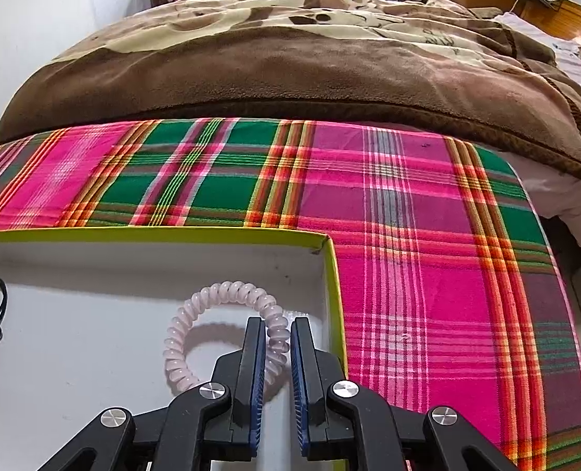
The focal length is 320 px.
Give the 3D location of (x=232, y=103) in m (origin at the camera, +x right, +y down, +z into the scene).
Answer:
(-0.097, -0.229, 0.515)

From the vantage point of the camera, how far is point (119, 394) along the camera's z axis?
0.378 feet

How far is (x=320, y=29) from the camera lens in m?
0.66

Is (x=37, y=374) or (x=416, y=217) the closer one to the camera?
(x=37, y=374)

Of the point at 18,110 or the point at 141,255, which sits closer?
the point at 141,255

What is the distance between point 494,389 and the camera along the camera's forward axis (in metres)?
0.12

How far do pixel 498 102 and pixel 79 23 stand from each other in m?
2.05

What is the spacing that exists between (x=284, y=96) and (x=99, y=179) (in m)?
0.37

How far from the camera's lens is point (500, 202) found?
0.20m

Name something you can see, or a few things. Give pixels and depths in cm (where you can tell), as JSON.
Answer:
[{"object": "cloth", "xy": [423, 263], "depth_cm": 16.5}, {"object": "band", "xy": [194, 325]}, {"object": "brown blanket", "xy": [304, 71], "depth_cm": 51.7}]

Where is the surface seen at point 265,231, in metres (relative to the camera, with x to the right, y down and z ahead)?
(-0.011, -0.002, 0.139)

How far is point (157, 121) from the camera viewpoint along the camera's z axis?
0.891 ft

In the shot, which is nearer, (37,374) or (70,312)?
(37,374)

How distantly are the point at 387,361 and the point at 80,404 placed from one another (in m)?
0.14

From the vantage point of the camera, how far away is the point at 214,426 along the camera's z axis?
6.3 centimetres

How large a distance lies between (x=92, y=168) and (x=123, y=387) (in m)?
0.19

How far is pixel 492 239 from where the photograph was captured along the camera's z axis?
17.5cm

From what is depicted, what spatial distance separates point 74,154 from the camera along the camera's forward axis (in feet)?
0.82
